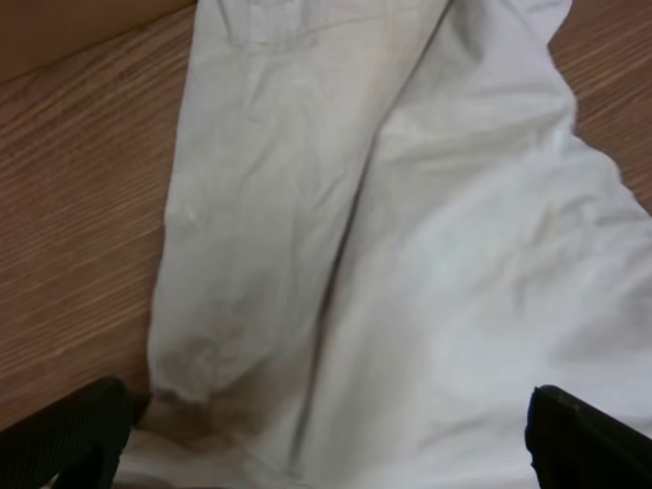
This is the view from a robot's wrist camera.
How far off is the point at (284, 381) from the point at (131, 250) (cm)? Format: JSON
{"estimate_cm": 12.2}
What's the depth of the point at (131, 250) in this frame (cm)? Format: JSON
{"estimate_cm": 26.8}
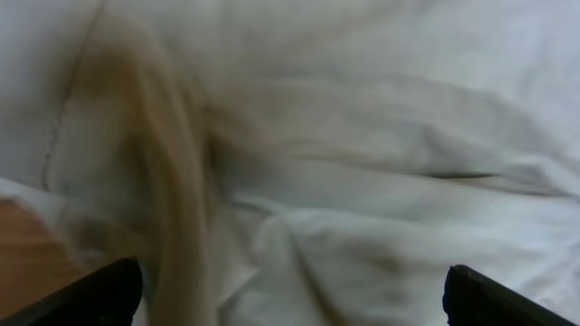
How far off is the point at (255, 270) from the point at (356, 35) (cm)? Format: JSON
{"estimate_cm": 12.5}
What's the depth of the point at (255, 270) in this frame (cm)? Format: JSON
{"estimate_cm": 16.1}
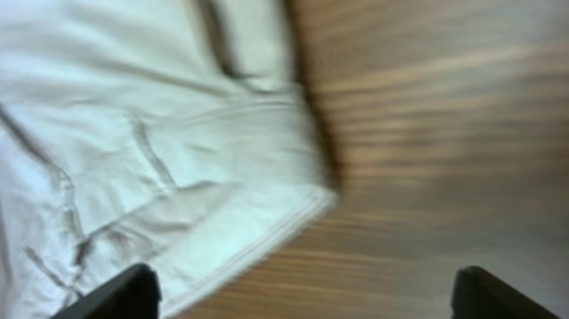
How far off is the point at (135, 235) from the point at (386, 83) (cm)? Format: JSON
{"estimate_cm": 21.5}
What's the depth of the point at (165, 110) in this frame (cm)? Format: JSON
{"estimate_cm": 25.9}
